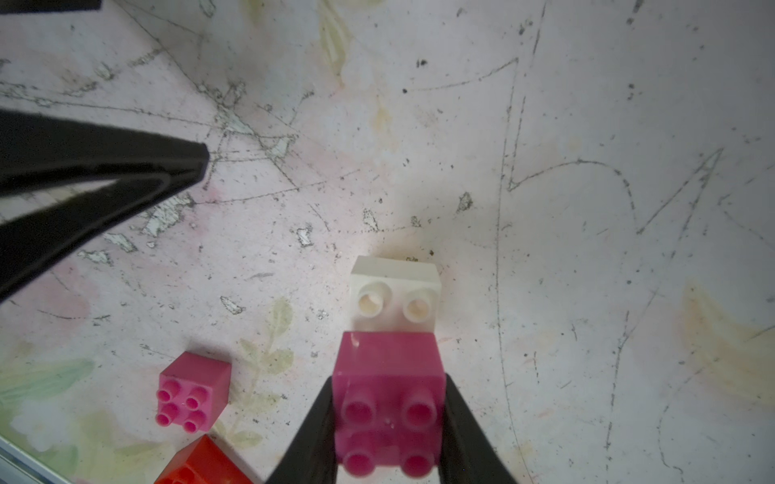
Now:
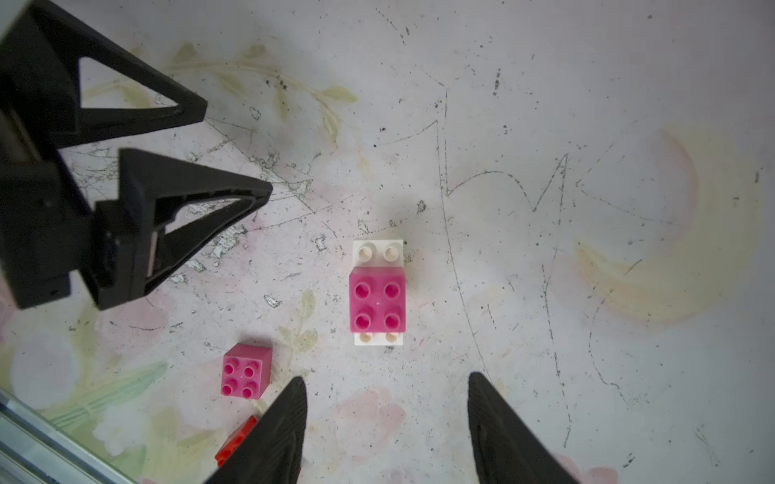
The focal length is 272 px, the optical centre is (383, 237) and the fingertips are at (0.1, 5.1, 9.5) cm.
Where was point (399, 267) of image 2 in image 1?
[430, 335]
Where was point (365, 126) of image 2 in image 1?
[393, 52]
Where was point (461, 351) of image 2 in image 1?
[485, 402]
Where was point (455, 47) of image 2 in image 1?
out of view
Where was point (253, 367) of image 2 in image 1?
[198, 397]
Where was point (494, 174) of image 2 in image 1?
[592, 166]
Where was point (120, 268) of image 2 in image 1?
out of view
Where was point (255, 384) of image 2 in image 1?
[203, 415]
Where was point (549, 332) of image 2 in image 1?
[611, 397]
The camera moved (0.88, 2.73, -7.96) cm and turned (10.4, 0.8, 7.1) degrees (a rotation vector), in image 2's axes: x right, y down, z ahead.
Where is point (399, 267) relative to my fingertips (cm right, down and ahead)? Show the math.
In image 1: (430, 335)
Lens distortion: small
Without the rotation = (430, 335) rotated by (-10.4, -0.8, -7.1) degrees = (446, 388)
Shift in y = 388 - 267 = 121 px
Pixels from centre = 388 - 237 = 151 px
Depth = (focal length * move down - pixels from centre * move ahead) / shift = (272 * 2.73 - 151 * (-7.96)) / 121 = (742.56 - (-1201.96)) / 121 = 1944.52 / 121 = 16.1 cm
Right of the camera = (x - centre x) * depth / focal length = (399 - 383) * 16.1 / 272 = 0.9 cm
Down from the camera = (y - centre y) * depth / focal length = (267 - 237) * 16.1 / 272 = 1.8 cm
From the fingertips = (right, down, depth) - fingertips = (0.9, 1.8, 16.1) - (0.1, 5.1, 9.5) = (0.8, -3.3, 6.6) cm
Between the fingers? no
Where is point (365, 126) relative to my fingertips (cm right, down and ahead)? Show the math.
In image 1: (393, 52)
Lens distortion: small
Without the rotation = (393, 52) rotated by (-10.4, -0.8, -7.1) degrees = (371, 117)
Shift in y = 117 - 126 = -9 px, too small to triangulate
Estimated depth ≈ 22.0 cm
Right of the camera ≈ -1.5 cm
Down from the camera ≈ -8.4 cm
From the fingertips = (right, down, depth) - fingertips = (-1.5, -8.4, 22.0) - (0.1, 5.1, 9.5) = (-1.6, -13.5, 12.5) cm
Between the fingers? no
